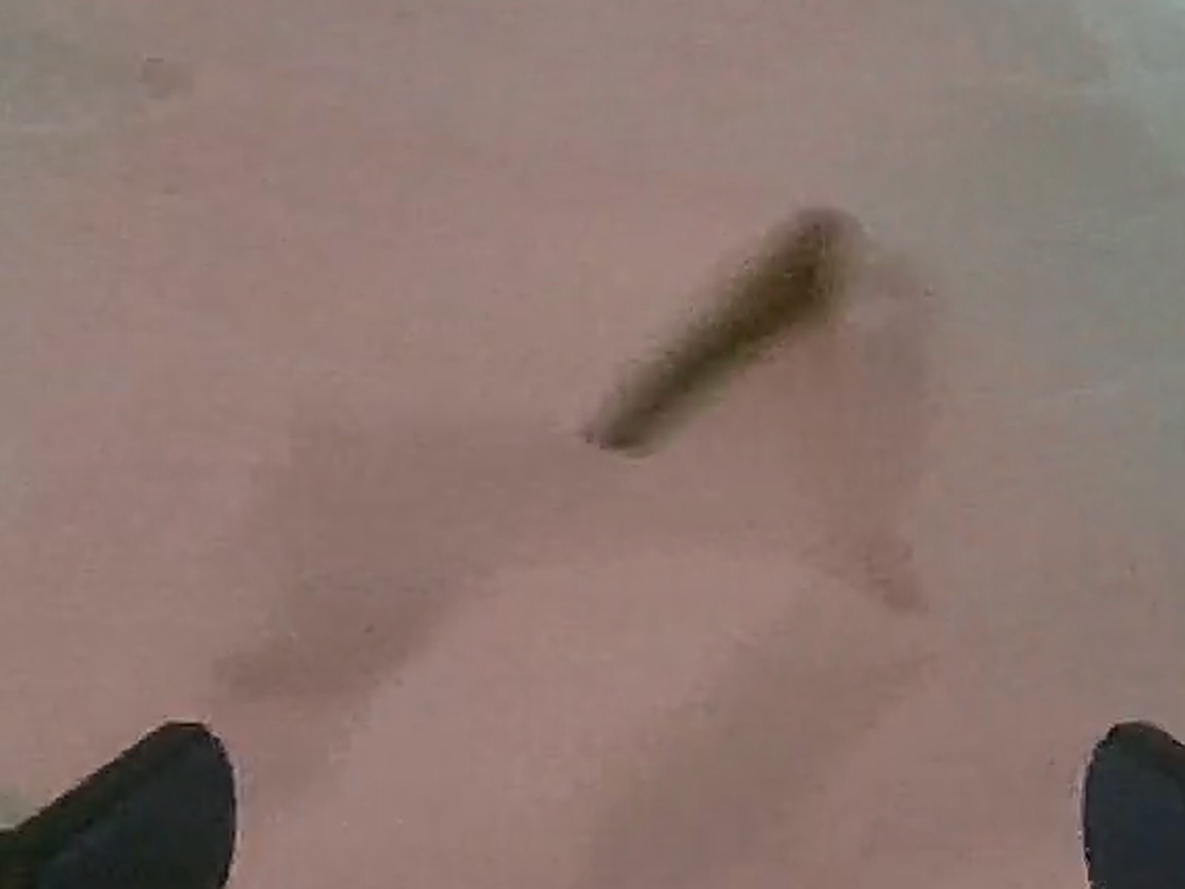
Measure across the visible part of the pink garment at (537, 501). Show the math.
Real span ≈ 23.4 cm
Opposite edges: (0, 468), (1164, 540)
Span in the image = √((1164 - 0)² + (540 - 468)²) = 1166 px
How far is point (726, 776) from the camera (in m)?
0.256
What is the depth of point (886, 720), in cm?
26.6
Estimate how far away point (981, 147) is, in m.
0.357
